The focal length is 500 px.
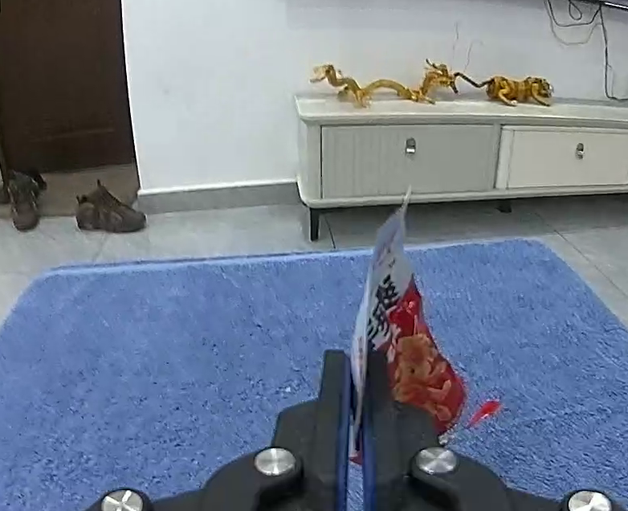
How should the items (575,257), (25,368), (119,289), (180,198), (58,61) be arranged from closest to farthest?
(25,368) < (119,289) < (575,257) < (180,198) < (58,61)

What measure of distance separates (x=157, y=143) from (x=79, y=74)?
2.789 ft

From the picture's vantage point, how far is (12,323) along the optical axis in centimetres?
42.7

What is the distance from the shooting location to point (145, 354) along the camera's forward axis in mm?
396

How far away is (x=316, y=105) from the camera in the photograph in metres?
1.51

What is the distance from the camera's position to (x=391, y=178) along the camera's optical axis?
1.52 metres

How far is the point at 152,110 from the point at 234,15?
0.44 metres

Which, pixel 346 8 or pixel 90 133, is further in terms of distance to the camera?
pixel 90 133

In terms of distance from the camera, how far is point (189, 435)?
32.4 centimetres

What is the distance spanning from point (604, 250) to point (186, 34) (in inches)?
63.50

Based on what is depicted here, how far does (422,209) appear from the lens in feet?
5.86

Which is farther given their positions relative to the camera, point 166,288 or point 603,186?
point 603,186

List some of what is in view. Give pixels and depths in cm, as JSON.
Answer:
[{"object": "white TV cabinet", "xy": [508, 152], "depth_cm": 152.2}, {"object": "blue rug", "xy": [171, 353], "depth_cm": 39.9}]

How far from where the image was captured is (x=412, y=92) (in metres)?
1.56

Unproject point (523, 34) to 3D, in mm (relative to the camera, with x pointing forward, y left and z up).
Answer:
(1594, -773, 826)

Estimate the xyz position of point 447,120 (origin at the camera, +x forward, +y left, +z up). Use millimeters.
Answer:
(1445, -410, 418)

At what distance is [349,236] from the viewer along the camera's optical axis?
160.8 cm

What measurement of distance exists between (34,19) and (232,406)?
2.43m
